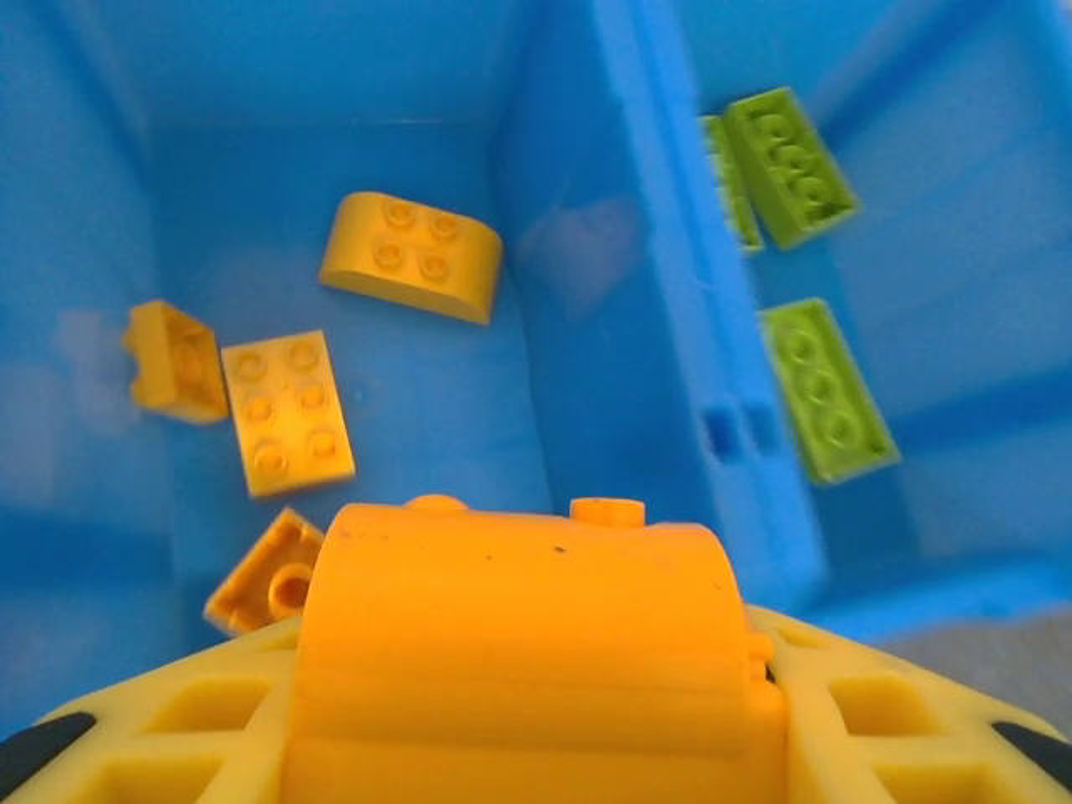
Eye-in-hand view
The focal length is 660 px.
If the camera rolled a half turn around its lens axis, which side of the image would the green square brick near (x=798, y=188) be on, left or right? left
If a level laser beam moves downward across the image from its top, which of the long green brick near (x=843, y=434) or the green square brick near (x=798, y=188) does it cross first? the green square brick
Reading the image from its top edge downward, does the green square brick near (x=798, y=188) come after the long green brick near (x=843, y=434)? no
